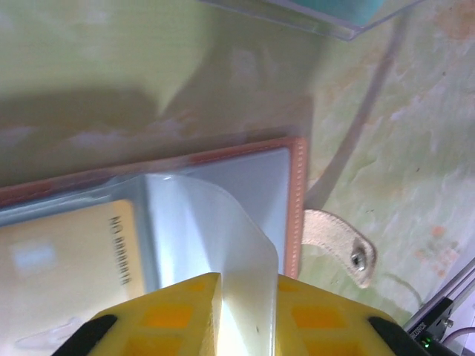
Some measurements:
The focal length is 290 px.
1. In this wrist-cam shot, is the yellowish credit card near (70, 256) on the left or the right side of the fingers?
Left
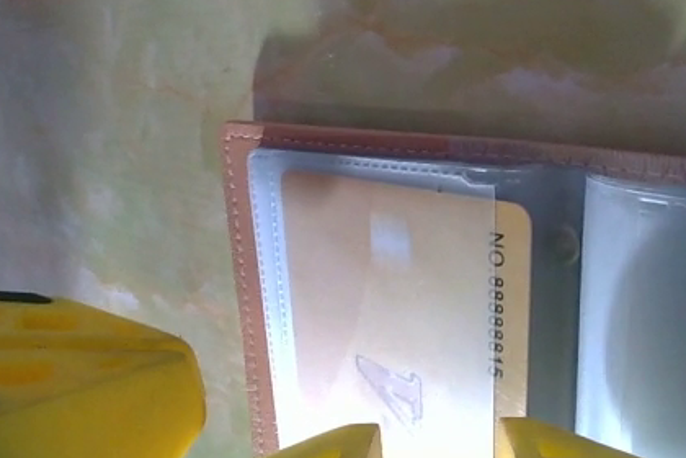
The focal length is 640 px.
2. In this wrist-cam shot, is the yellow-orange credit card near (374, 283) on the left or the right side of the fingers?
Left
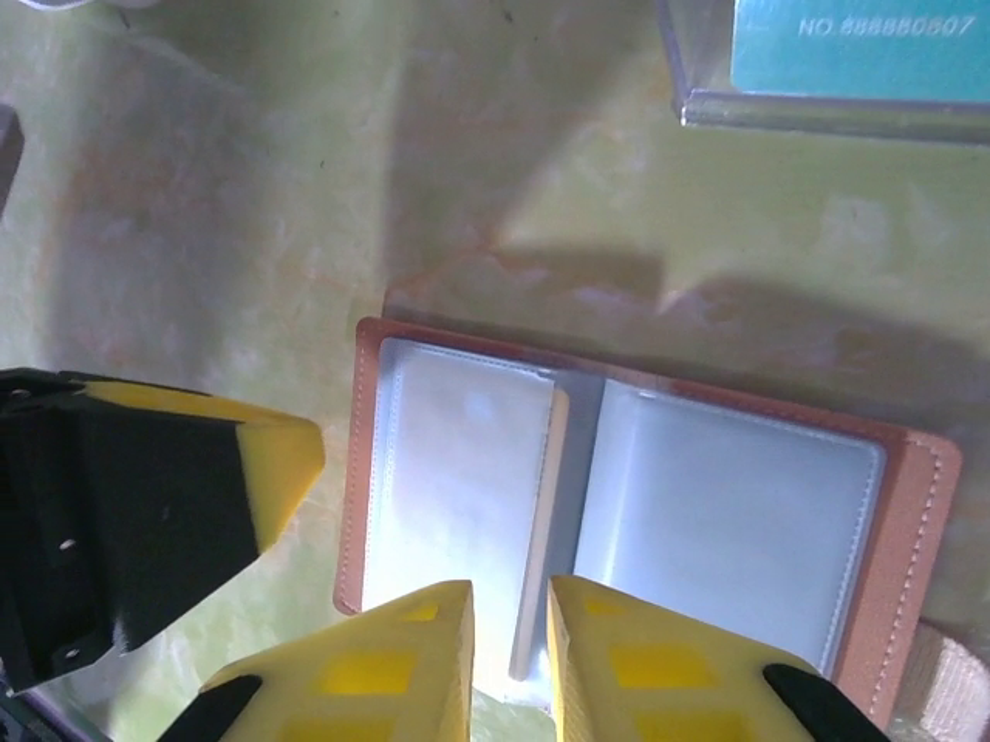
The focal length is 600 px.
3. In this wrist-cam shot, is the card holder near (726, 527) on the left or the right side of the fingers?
Right
